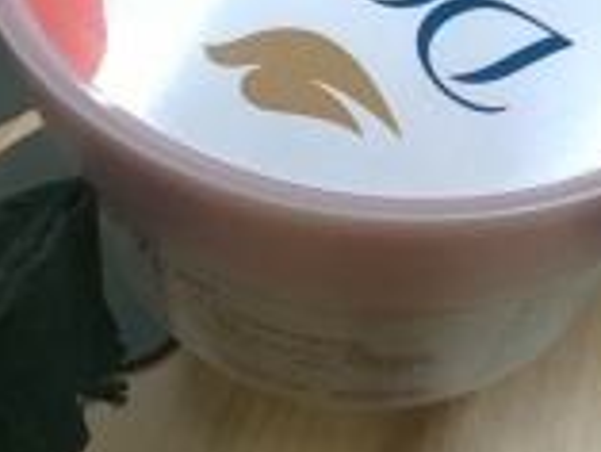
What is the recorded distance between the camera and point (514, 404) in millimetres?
167

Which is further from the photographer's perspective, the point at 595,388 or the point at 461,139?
the point at 595,388

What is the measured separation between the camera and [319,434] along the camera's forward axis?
0.165m

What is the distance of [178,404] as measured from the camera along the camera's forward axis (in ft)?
0.552

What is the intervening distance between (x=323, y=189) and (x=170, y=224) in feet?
0.063

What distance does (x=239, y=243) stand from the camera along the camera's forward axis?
75mm

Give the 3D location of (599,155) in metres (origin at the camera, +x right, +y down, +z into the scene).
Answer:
(0.024, -0.006, 0.068)

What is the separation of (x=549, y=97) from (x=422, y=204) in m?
0.015

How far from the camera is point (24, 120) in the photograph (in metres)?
0.204

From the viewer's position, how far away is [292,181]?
6.7 centimetres

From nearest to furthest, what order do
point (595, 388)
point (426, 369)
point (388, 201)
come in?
point (388, 201)
point (426, 369)
point (595, 388)

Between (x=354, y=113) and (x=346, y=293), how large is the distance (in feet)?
0.059

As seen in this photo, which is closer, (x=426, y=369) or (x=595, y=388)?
(x=426, y=369)

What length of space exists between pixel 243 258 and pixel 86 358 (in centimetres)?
2.5

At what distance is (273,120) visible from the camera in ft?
0.227

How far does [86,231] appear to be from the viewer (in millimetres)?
89

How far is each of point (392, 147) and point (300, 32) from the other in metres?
0.014

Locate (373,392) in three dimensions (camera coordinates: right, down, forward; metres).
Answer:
(0.009, 0.021, 0.104)

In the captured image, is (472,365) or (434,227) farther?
(472,365)

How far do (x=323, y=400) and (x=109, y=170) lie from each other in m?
0.047

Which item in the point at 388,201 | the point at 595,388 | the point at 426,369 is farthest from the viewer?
the point at 595,388

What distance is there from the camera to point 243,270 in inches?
3.15

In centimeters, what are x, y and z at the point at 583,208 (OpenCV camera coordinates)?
(2.3, -0.1, 6.8)
